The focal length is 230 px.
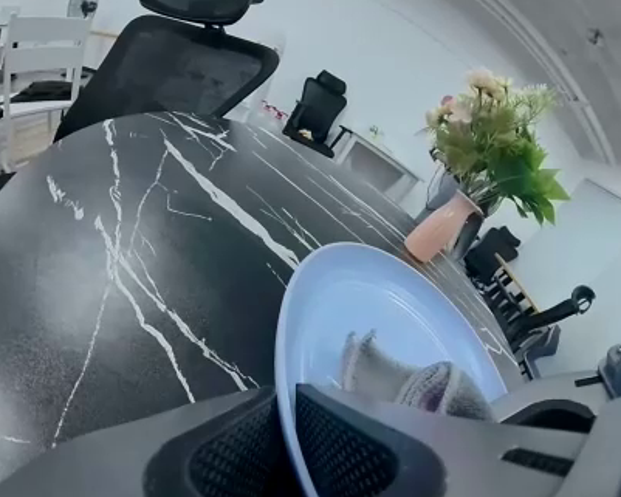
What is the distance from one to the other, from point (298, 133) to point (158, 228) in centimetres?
248.8

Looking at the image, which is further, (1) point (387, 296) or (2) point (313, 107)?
(2) point (313, 107)

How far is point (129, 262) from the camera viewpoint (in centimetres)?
11.1

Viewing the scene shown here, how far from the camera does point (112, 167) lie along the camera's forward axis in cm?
15.7

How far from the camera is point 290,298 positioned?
124mm

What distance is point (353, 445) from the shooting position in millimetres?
63

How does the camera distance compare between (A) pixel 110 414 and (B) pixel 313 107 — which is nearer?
(A) pixel 110 414

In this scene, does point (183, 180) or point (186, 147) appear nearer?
point (183, 180)

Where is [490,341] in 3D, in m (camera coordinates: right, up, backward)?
(0.329, -0.158, -0.355)

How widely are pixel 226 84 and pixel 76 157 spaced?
47.3 centimetres

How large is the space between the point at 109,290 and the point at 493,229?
359.5 centimetres

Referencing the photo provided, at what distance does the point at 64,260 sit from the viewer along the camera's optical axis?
86mm

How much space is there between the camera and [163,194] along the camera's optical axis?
169 millimetres

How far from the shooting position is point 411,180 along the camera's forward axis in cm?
257.0

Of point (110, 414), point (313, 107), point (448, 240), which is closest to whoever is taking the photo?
point (110, 414)

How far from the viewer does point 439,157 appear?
1.174 ft

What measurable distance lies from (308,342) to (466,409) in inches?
3.64

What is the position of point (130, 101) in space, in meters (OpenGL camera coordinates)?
(-0.442, 0.393, -0.448)

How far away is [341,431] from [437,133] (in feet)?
1.362

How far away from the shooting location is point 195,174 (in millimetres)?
217

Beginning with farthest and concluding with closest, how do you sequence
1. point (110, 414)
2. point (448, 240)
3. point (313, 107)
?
point (313, 107) > point (448, 240) > point (110, 414)

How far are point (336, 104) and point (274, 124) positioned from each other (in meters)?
0.725

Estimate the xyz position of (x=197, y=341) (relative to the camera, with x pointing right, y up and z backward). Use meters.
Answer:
(-0.057, -0.047, -0.104)
